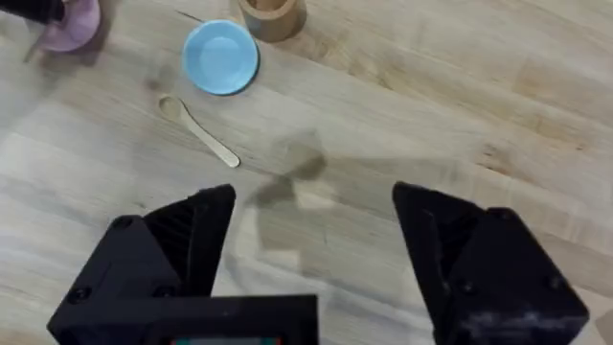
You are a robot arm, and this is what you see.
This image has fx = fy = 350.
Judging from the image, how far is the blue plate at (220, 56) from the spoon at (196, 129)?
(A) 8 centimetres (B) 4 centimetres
A
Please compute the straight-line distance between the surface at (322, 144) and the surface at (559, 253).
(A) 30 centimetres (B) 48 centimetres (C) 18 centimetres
A
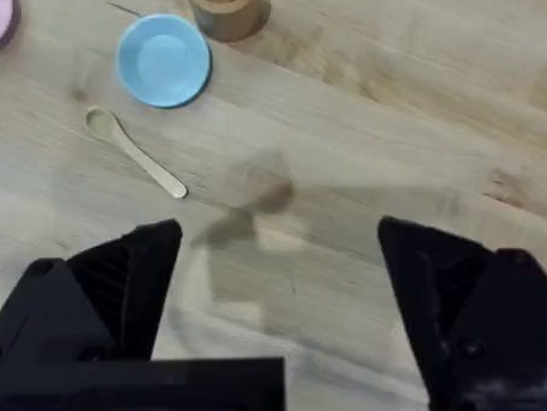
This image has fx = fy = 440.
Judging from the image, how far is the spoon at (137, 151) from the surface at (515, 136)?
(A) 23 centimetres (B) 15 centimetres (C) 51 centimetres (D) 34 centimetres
D
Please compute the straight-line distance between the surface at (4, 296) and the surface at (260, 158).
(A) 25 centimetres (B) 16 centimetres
A
